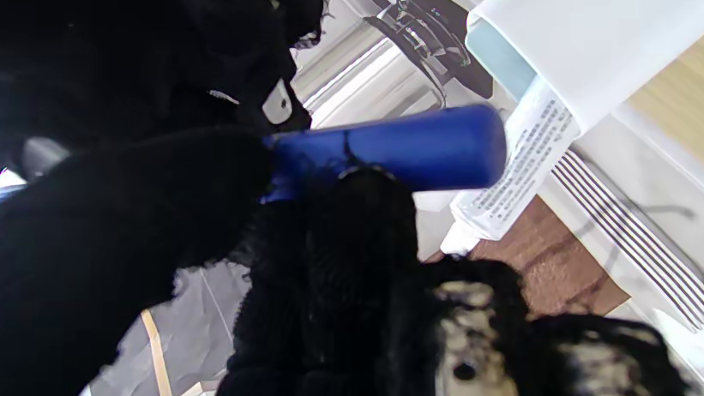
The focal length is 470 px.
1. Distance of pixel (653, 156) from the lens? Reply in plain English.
Around 18.9 in.
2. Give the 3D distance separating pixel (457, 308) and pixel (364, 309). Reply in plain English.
About 0.8 in apart.
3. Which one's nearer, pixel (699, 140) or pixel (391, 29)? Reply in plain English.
Pixel (699, 140) is closer to the camera.
